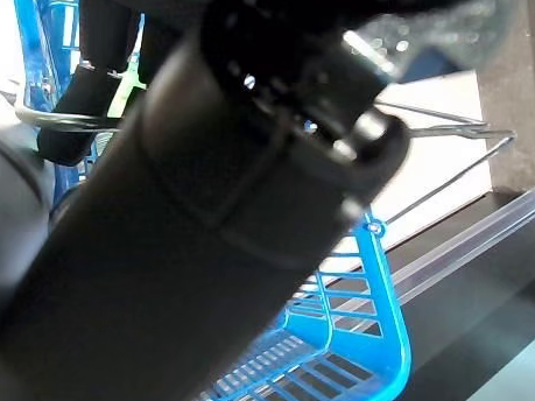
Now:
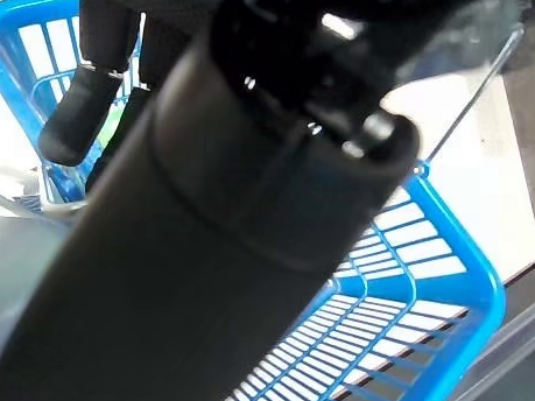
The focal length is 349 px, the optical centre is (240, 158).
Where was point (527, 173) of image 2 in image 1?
[483, 109]
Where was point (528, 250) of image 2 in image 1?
[478, 181]
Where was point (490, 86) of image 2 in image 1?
hidden
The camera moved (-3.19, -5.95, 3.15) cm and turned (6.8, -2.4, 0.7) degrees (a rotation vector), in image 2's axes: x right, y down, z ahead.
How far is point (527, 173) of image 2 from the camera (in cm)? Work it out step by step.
In image 1: (483, 109)
Lens distortion: small
With the camera's turn undone = (483, 109) rotated by (-6.8, 2.4, -0.7) degrees = (502, 147)
Disparity in y = 147 - 173 = -26 px
Pixels from centre = 147 - 158 = -11 px
Depth = (focal length * move down - pixels from centre * move ahead) / disparity = (349 * (-5.95) - (-11) * 3.15) / (-26) = (-2076.55 - (-34.65)) / (-26) = -2041.9 / (-26) = 78.5 cm
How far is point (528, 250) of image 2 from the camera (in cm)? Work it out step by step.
In image 1: (478, 181)
Lens distortion: small
With the camera's turn undone = (478, 181) rotated by (-6.8, 2.4, -0.7) degrees = (504, 221)
Disparity in y = 221 - 250 = -29 px
Pixels from centre = 221 - 158 = 63 px
Depth = (focal length * move down - pixels from centre * move ahead) / disparity = (349 * (-5.95) - 63 * 3.15) / (-29) = (-2076.55 - 198.45) / (-29) = -2275 / (-29) = 78.4 cm
